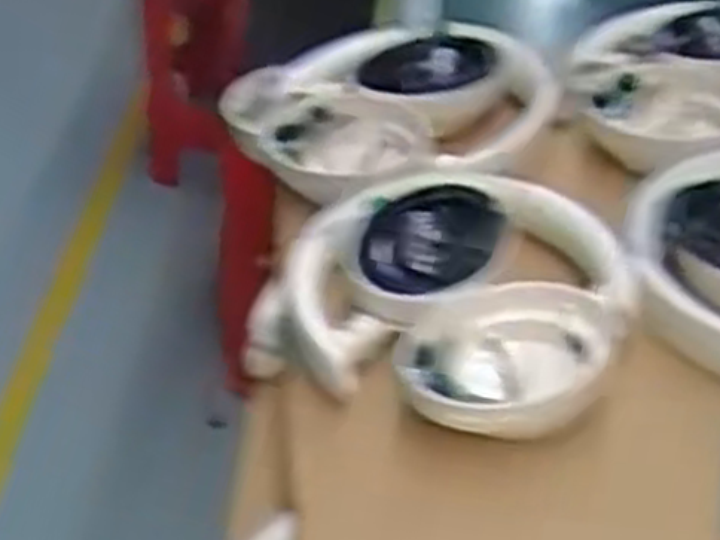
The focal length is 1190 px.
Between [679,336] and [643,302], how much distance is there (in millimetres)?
26

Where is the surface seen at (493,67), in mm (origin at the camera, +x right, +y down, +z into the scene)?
(77, -117, 690)

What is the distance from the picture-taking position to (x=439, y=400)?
1.570 ft

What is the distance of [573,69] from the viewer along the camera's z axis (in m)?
0.729

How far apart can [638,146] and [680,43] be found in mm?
115

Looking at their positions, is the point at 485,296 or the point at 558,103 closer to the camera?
the point at 485,296

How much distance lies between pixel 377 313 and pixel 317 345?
36 mm

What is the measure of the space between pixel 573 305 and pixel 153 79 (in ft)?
6.373

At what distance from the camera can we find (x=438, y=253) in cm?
56.1

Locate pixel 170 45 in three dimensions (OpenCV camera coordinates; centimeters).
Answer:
(-35.2, -41.7, 225.2)

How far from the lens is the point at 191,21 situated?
2.119m

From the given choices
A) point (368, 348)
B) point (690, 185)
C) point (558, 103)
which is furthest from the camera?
point (558, 103)

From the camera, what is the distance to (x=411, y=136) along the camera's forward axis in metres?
0.676

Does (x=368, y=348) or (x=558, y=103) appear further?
(x=558, y=103)

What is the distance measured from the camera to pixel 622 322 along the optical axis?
1.724 feet

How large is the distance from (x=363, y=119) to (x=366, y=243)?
0.406 feet

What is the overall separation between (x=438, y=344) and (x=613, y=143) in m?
0.191

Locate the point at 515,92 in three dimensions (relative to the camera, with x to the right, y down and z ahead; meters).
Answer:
(0.090, -0.103, 0.691)

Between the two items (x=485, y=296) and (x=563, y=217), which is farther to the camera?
(x=563, y=217)

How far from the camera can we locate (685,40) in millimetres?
720

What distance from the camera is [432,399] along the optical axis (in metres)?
0.481

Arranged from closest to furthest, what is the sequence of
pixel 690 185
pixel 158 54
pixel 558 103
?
1. pixel 690 185
2. pixel 558 103
3. pixel 158 54

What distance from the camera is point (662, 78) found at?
70.3cm
